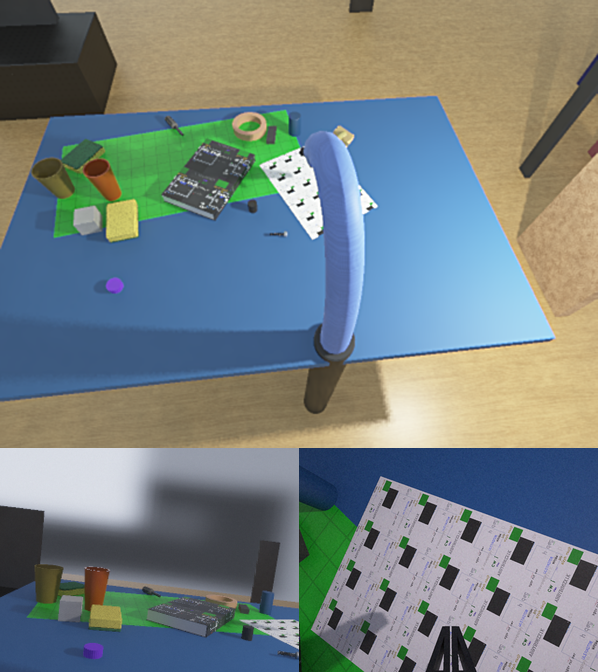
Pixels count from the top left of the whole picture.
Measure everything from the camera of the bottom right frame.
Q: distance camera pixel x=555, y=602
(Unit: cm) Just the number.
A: 15
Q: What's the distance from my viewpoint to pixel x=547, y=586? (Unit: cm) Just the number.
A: 15
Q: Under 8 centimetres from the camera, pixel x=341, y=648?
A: No.
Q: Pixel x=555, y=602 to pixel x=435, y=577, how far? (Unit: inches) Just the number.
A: 4
